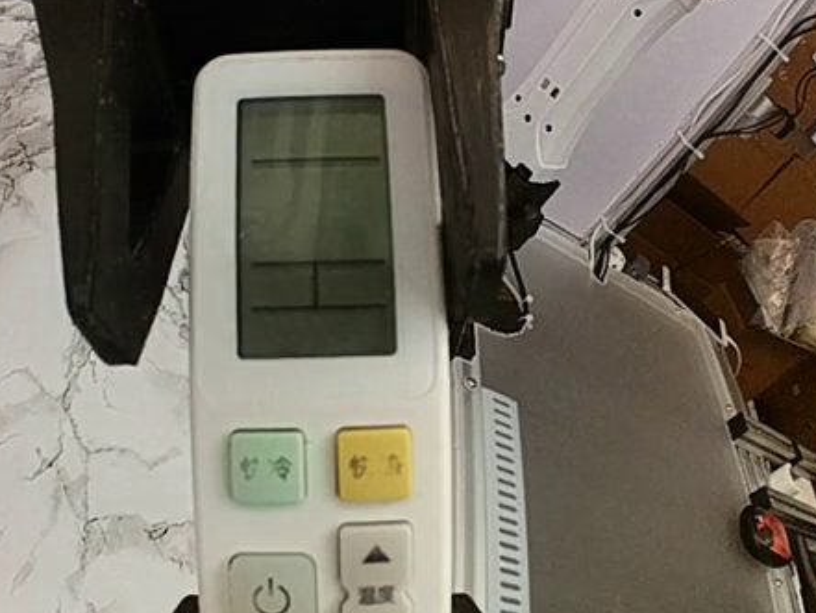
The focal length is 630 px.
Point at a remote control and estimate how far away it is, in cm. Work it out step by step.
Position in the image: (319, 332)
Endpoints: (193, 394), (448, 390)
Span in the image = √((448 - 193)² + (394 - 390)²) = 255 px
True span ≈ 3.3 cm
Depth = focal length · true span / span in the image = 630 · 3.3 / 255 = 8.2 cm
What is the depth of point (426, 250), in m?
0.08
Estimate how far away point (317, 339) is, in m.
0.08
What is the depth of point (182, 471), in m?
0.34
